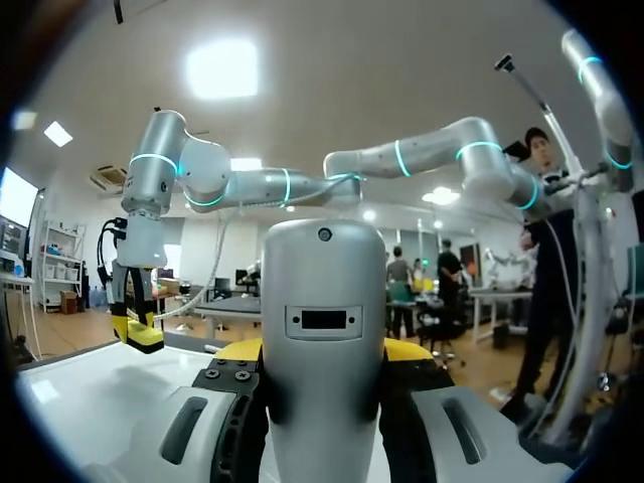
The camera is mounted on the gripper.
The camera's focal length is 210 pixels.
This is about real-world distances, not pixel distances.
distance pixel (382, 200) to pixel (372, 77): 2.81 m
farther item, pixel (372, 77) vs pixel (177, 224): Pixel (177, 224)
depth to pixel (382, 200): 4.08 m
